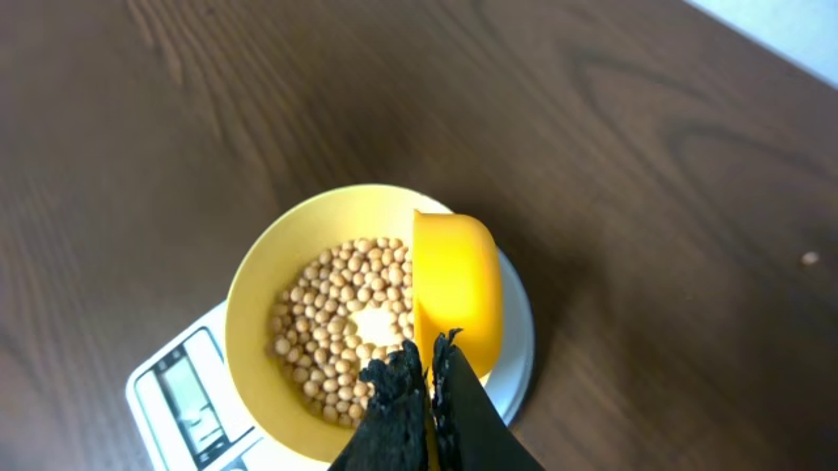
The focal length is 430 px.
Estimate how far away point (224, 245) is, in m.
0.291
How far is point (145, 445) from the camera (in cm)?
24.7
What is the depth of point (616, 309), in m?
0.249
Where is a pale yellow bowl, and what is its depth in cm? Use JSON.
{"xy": [364, 209], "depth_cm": 21.0}
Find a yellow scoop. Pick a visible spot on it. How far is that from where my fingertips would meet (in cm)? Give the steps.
Where the fingertips would meet: pixel (414, 389), depth: about 9.5 cm
Yellow scoop: pixel (458, 293), depth: about 13.0 cm
Ahead = object depth - fingertip depth = 13.0 - 9.5 = 3.5 cm
Right of the fingertips: about 1.4 cm
Down from the fingertips: about -1.6 cm
Distance = sqrt(ahead^2 + right^2 + down^2) = sqrt(3.5^2 + 1.4^2 + (-1.6)^2) = 4.1 cm
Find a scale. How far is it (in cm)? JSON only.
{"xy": [199, 433], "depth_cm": 22.9}
